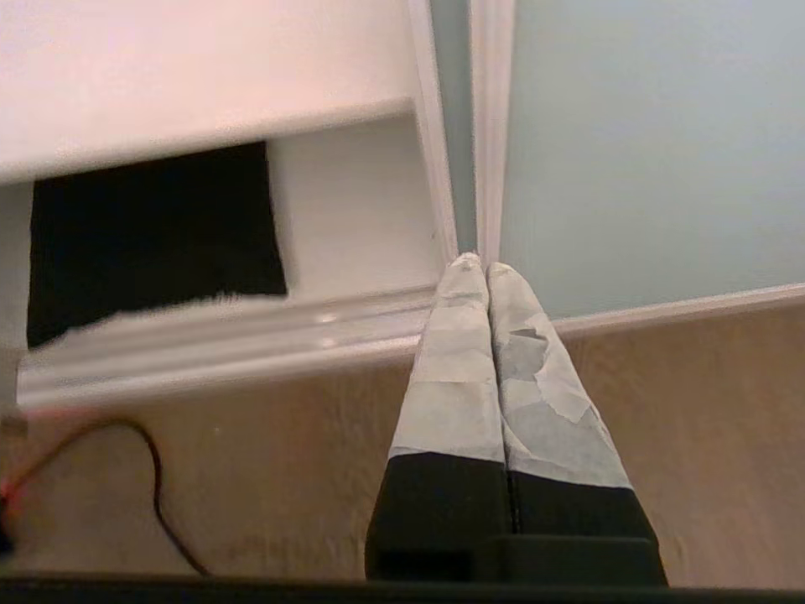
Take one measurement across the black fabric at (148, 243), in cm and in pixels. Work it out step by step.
Physical span ≈ 40.7 cm
Edge pixels: (31, 264), (273, 221)
Span in pixels = √((273 - 31)² + (264 - 221)²) = 246 px
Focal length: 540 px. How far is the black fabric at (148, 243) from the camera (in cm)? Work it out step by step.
Distance = focal length × physical span / span in pixels = 540 × 40.7 / 246 = 89.3 cm
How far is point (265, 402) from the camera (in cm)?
94.0
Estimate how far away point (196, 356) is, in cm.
90.4
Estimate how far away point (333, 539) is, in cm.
86.2
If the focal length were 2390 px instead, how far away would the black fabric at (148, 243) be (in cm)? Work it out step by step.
Distance = focal length × physical span / span in pixels = 2390 × 40.7 / 246 = 395.4 cm
